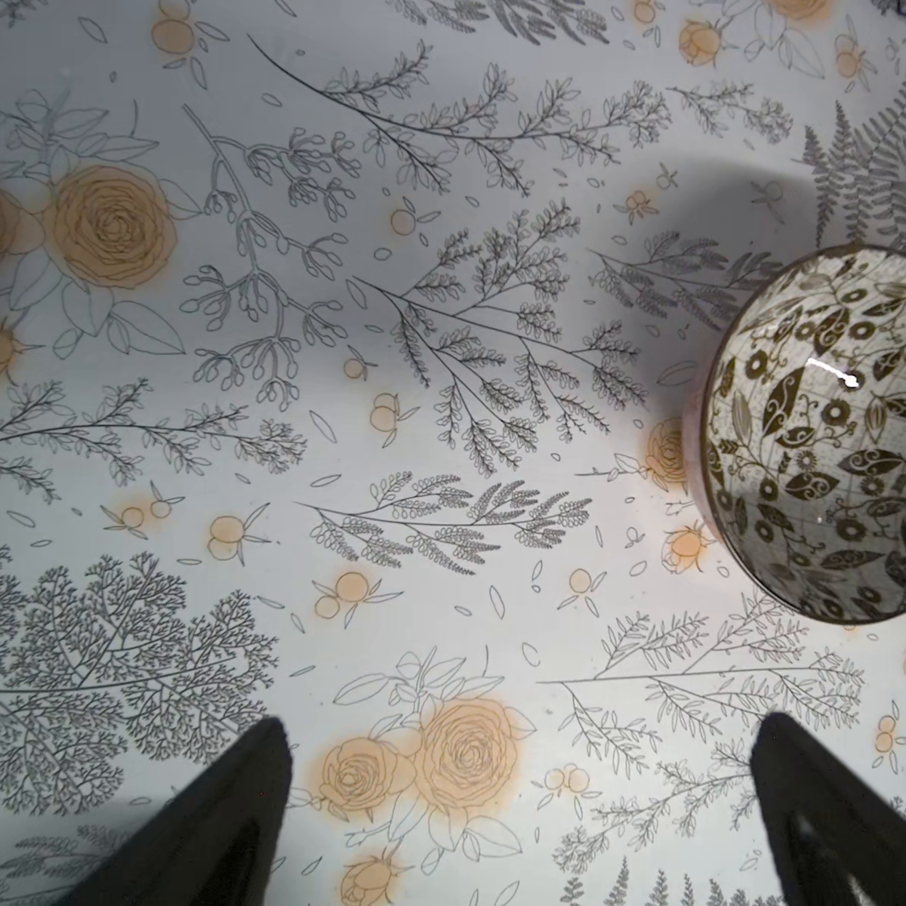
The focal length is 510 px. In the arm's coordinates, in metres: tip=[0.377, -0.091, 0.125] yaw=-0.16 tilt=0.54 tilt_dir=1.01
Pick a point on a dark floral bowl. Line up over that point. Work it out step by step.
Dark floral bowl: at (848, 410)
Where the gripper would land: (454, 593)
Error right in the image ≈ 0.165 m
Error up in the image ≈ 0.068 m
Image right, in the arm's axes = (cos(yaw), sin(yaw)) = (cos(-0.16), sin(-0.16)) = (0.987, -0.159)
Image up, in the arm's axes = (-sin(yaw), cos(yaw)) = (0.159, 0.987)
Move = error right · image right + error up · image up = 0.165 · (0.987, -0.159) + 0.068 · (0.159, 0.987) = (0.174, 0.041) m
Target = tip + move = (0.377, -0.091) + (0.174, 0.041) = (0.551, -0.050) m
Length of the move = √(0.174² + 0.041²) = 0.179 m
Lined up already (within 0.02 m)? 0.179 ≥ 0.02, so no
